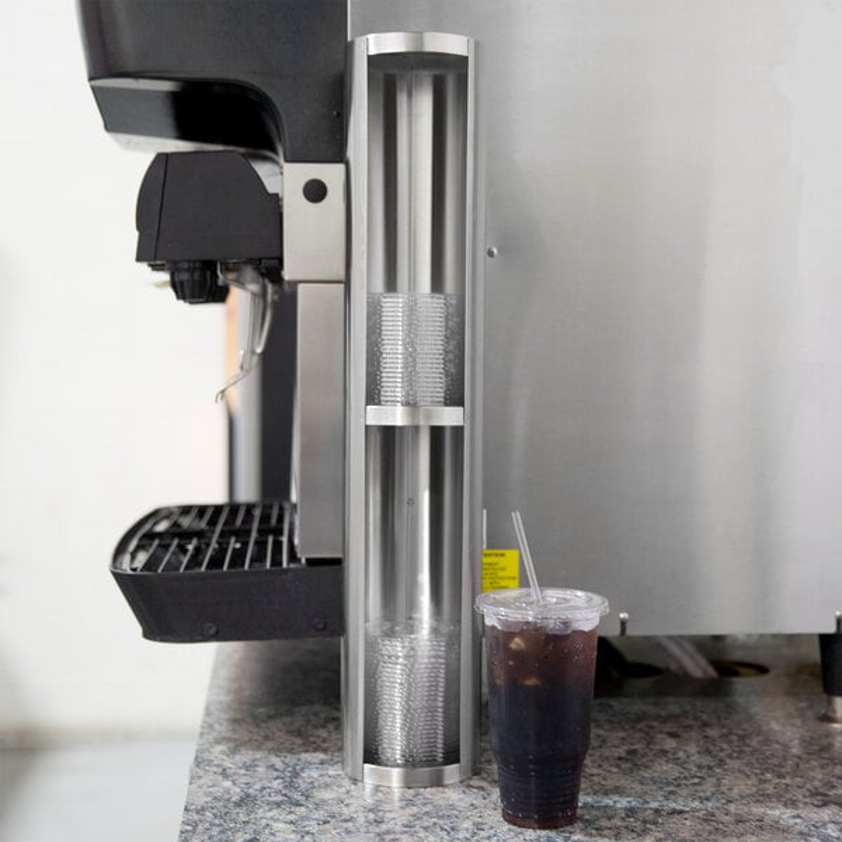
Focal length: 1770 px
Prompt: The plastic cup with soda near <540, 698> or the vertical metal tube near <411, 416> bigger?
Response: vertical metal tube

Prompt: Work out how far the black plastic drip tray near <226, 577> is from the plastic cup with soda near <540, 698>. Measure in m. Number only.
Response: 0.33

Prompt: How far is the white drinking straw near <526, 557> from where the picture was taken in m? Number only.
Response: 1.41

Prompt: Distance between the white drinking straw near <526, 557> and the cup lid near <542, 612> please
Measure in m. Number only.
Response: 0.08

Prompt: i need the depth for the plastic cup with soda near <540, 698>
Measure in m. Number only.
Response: 1.35

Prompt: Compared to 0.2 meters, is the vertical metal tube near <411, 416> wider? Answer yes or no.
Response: No

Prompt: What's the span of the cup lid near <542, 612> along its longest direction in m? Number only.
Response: 0.10

